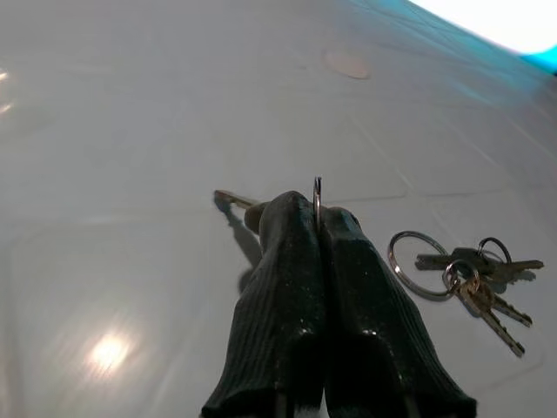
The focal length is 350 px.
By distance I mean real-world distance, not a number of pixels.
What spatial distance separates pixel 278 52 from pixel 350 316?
0.880ft

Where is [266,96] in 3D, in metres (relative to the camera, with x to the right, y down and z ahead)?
(-0.008, -0.074, 0.235)

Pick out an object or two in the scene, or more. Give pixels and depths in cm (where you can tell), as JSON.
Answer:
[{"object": "thin metal ring", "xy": [317, 198]}, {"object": "key", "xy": [234, 201], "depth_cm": 16.1}]

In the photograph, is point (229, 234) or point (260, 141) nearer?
point (229, 234)

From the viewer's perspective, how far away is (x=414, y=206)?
8.22 inches

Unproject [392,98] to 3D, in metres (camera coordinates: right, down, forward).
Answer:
(0.098, -0.093, 0.302)

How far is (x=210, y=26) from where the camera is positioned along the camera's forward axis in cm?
27.5

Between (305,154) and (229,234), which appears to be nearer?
(229,234)

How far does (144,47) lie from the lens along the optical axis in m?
0.225

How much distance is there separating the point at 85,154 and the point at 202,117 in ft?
0.216

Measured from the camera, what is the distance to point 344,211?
92mm

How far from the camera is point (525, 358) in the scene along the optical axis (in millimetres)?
159

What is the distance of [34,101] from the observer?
0.543 feet

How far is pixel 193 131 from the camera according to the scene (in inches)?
7.37

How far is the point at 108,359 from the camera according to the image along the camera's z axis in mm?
108

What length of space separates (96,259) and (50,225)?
22mm

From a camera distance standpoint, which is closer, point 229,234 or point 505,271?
point 229,234

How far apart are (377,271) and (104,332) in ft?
0.302
